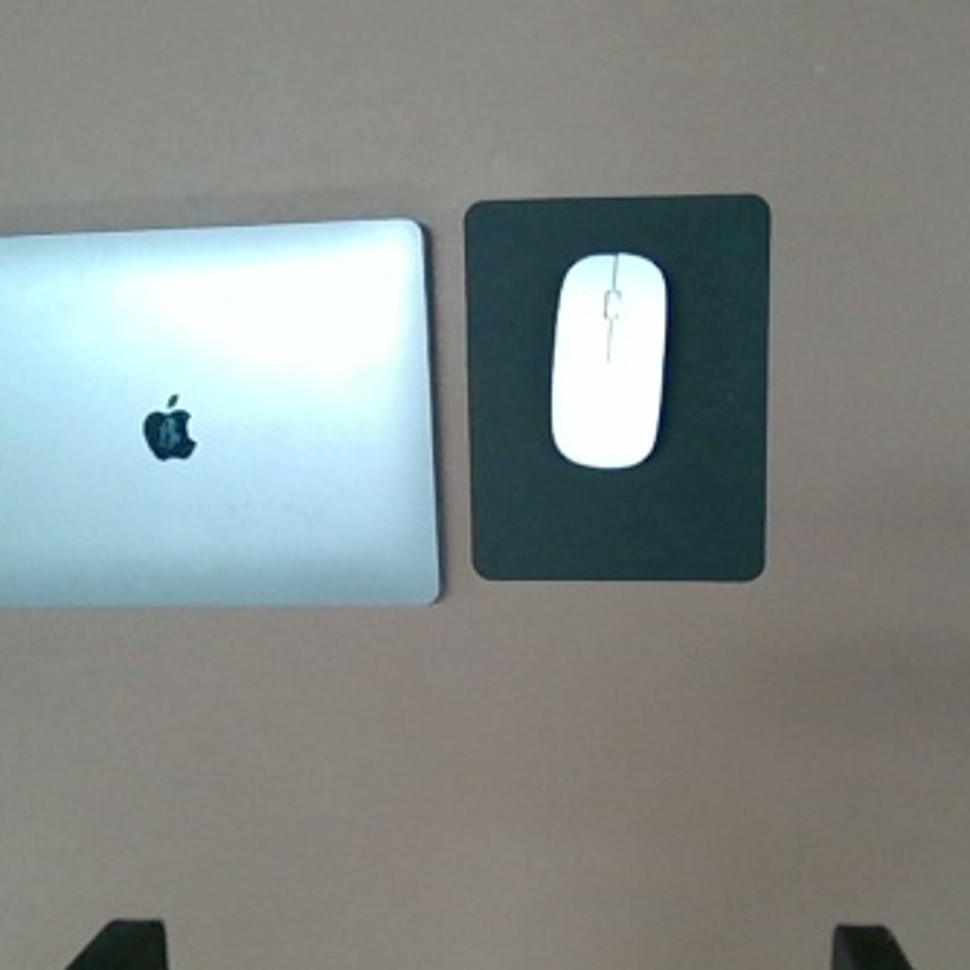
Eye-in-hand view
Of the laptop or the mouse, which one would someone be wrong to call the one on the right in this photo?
the laptop
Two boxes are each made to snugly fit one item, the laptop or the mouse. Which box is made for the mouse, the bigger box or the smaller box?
the smaller box
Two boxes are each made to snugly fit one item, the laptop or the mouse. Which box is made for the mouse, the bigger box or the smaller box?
the smaller box
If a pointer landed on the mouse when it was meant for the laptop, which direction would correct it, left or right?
left
